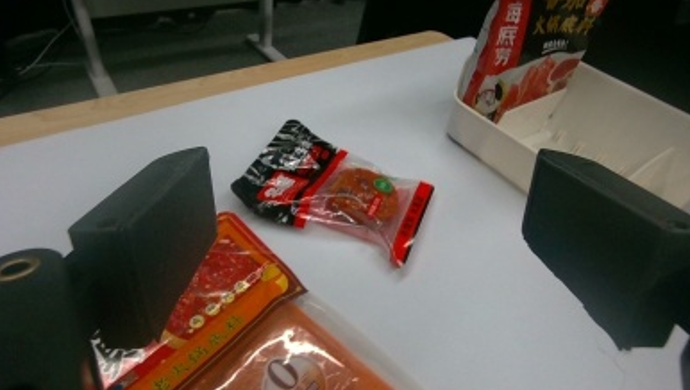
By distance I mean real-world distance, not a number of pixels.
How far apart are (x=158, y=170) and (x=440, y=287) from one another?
0.251 meters

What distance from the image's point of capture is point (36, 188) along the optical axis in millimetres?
302

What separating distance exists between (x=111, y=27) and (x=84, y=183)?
195.1 centimetres

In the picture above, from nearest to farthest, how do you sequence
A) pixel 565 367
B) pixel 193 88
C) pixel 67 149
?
1. pixel 565 367
2. pixel 67 149
3. pixel 193 88

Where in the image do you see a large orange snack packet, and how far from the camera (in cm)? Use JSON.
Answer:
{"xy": [254, 349], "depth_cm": 22.3}

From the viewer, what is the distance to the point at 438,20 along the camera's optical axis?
1432mm

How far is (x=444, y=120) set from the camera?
1.539ft

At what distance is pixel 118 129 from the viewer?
367 mm

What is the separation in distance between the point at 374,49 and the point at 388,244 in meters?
0.424

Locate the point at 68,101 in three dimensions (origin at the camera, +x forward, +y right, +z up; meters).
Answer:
(1.438, -1.032, 0.351)

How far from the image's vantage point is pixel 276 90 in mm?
458

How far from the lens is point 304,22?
7.461ft

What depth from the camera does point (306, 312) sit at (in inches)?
10.23

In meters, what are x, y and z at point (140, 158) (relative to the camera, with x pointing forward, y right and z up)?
(0.344, -0.182, 0.033)

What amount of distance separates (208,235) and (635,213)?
0.088 meters

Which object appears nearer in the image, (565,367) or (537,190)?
(537,190)

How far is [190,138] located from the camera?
0.373 meters

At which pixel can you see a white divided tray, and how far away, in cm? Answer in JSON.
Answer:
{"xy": [610, 126], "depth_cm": 41.8}

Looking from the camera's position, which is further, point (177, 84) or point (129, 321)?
point (177, 84)
